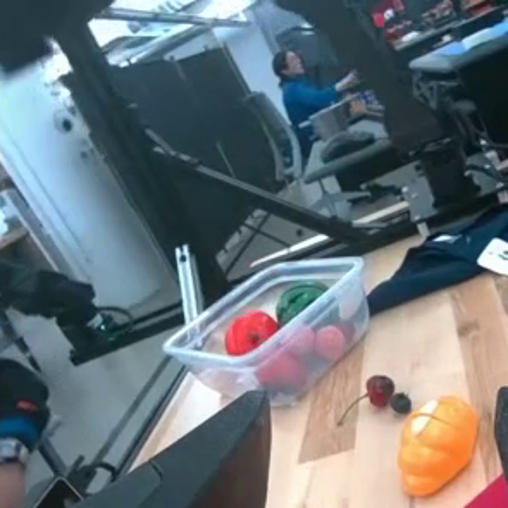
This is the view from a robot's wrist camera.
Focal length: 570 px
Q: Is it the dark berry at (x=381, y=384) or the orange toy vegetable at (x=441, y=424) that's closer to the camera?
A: The orange toy vegetable is in front.
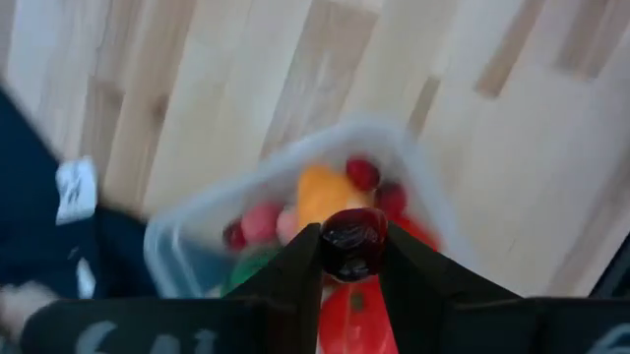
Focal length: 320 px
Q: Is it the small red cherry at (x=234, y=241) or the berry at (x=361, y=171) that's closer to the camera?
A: The berry is in front.
